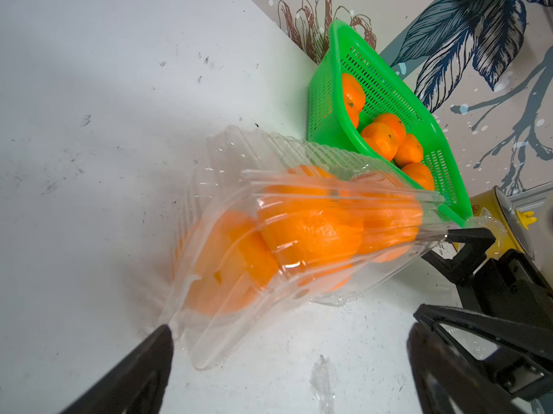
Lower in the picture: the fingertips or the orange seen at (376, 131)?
the fingertips
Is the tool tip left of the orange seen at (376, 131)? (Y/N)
Y
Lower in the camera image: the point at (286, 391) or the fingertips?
the point at (286, 391)
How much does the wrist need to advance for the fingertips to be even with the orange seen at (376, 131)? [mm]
372mm
